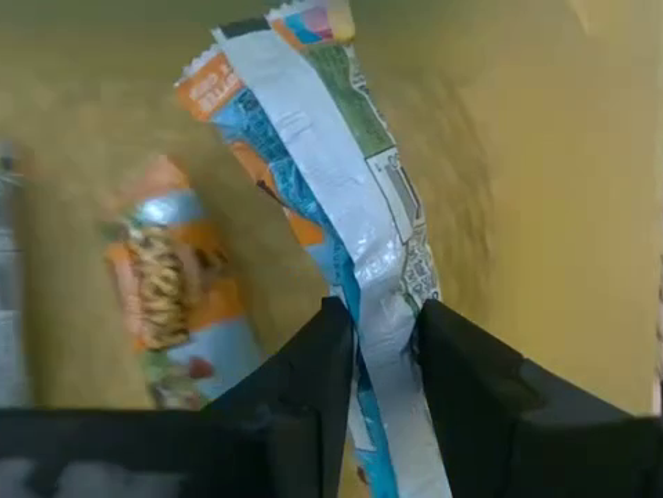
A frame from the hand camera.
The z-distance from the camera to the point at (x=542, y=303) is one hundred forty millimetres.
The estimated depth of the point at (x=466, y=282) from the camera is one hundred thirty-eight millimetres.
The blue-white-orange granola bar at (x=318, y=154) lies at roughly ninety-two millimetres from the camera.
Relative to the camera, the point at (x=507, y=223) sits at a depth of one hundred thirty-eight millimetres.
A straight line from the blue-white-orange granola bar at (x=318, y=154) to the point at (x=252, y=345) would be sixty-four millimetres long.
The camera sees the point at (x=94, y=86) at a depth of one hundred forty-one millimetres.
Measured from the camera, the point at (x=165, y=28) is one hundred thirty-eight millimetres away.
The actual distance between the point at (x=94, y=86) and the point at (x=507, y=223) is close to one hundred thirty-six millimetres.
